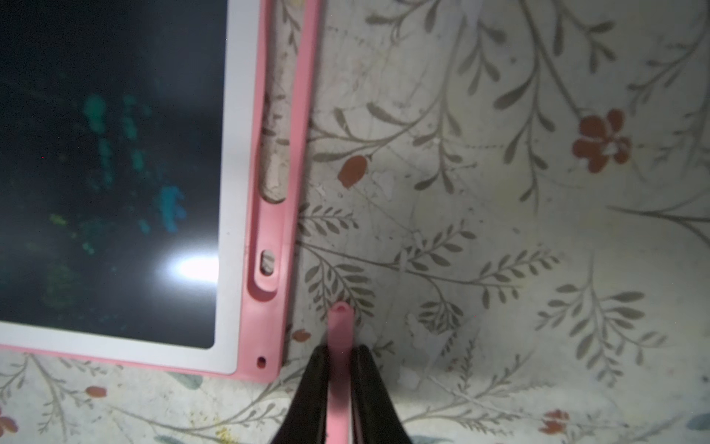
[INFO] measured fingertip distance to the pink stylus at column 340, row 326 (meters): 0.015
